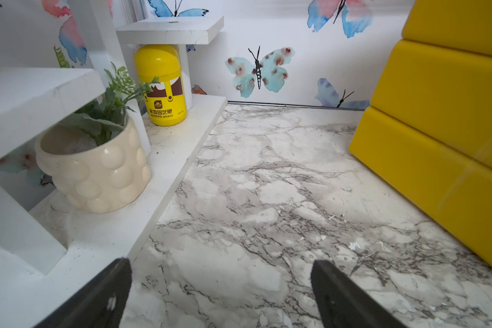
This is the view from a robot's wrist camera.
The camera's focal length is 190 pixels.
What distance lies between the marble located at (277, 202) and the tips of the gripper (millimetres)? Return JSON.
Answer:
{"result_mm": 167}
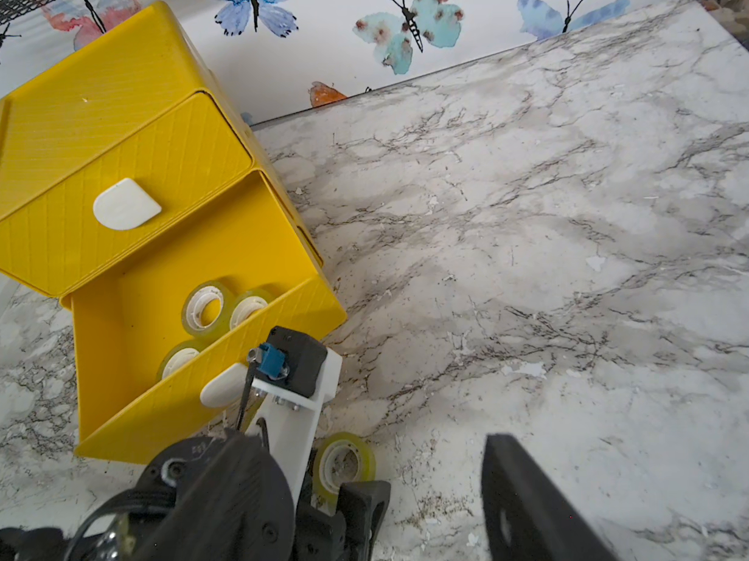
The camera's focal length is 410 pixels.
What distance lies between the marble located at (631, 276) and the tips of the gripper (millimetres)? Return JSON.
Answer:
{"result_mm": 333}
